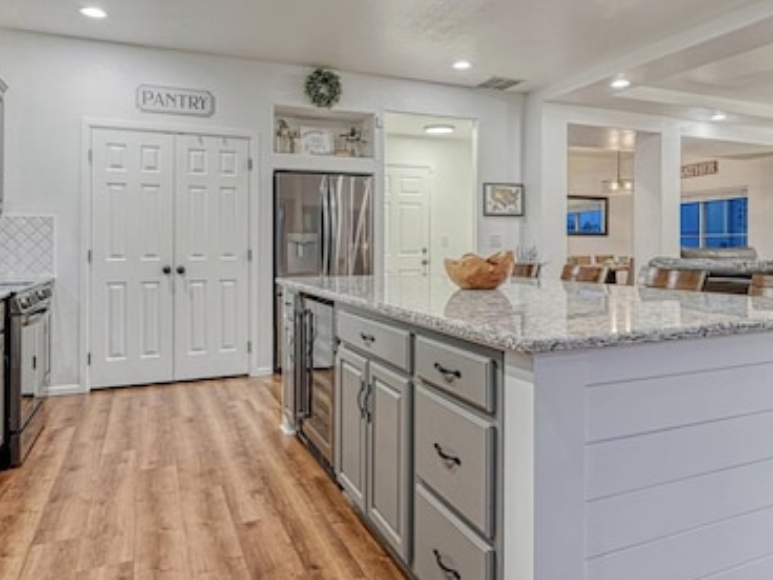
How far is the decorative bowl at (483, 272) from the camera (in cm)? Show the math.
Endpoints: (444, 268), (514, 263)
Physical span: about 29.5 cm
Span in the image = sqrt((514 - 444)^2 + (268 - 263)^2) = 70 px
Focal length: about 620 px
Distance from the camera = focal length * physical span / span in the image = 620 * 29.5 / 70 = 261.3 cm
